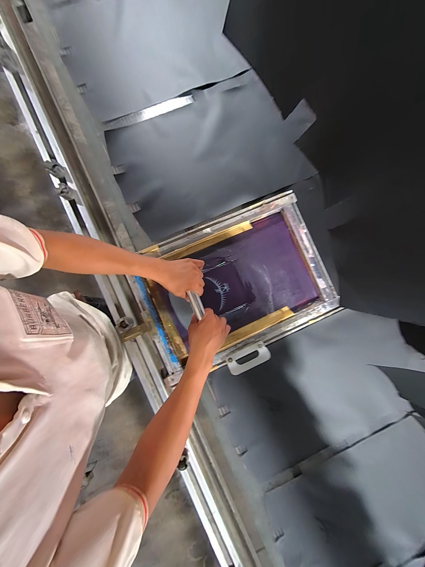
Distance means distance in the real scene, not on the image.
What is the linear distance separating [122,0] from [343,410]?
1507mm

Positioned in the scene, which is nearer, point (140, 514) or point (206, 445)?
point (140, 514)

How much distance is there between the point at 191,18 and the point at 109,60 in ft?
1.033

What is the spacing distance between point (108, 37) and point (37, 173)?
120.0 cm

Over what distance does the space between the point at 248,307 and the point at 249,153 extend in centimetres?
49.0

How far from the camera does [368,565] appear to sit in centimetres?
53.7

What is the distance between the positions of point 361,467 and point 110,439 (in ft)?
4.840

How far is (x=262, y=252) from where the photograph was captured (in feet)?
1.860

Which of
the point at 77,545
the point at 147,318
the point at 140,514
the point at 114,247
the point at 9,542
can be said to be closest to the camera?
the point at 9,542

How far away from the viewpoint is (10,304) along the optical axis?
0.233 metres

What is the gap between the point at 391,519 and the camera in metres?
0.529

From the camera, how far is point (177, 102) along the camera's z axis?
57.9cm

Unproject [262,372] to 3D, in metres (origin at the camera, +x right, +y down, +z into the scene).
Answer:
(0.153, 0.273, 0.556)

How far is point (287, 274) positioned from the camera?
56.9cm

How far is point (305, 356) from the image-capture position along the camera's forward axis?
570 millimetres

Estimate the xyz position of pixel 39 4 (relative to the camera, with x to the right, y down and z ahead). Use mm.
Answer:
(-539, -873, 564)

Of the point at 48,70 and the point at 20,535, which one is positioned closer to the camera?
the point at 20,535

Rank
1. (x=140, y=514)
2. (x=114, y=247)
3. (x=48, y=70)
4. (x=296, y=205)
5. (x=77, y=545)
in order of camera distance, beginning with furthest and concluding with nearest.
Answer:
(x=48, y=70), (x=296, y=205), (x=114, y=247), (x=140, y=514), (x=77, y=545)

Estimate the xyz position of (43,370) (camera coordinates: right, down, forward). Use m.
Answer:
(-0.219, 0.112, 0.234)

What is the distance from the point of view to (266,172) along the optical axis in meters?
0.583

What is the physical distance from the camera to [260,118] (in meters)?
0.568

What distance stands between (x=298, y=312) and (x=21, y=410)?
591 millimetres

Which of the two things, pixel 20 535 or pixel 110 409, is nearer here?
pixel 20 535
